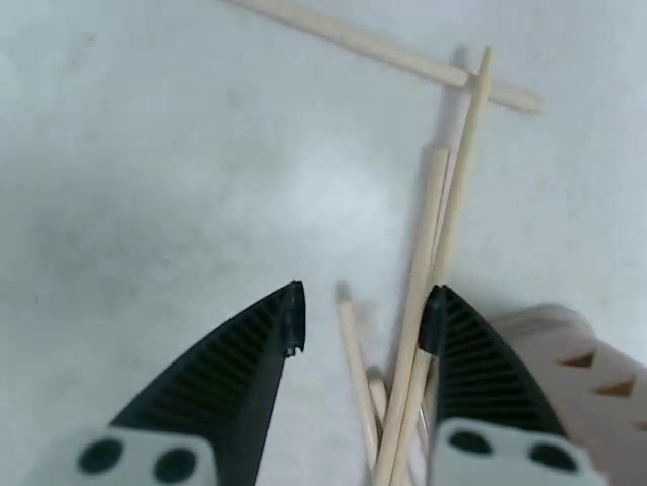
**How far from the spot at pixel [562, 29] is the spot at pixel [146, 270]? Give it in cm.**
16.2

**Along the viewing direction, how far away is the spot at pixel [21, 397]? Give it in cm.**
15.8

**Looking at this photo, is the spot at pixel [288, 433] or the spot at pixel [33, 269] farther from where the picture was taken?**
spot at pixel [288, 433]

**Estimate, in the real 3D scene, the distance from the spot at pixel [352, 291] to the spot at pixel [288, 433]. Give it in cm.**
6.0

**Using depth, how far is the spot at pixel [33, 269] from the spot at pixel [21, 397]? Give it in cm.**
4.7

